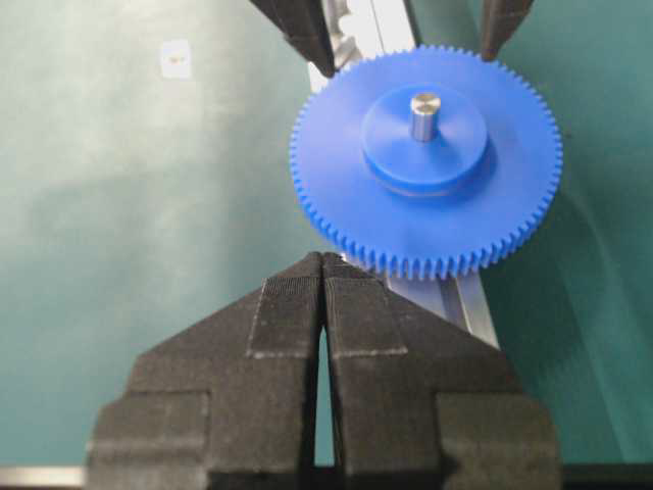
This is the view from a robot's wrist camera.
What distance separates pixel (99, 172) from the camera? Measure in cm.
about 36.2cm
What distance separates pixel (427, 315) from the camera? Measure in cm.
about 11.1cm
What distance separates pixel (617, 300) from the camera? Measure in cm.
about 30.4cm
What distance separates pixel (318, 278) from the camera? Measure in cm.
about 13.8cm
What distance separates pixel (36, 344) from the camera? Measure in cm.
about 31.6cm
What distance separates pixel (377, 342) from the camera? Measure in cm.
about 10.0cm
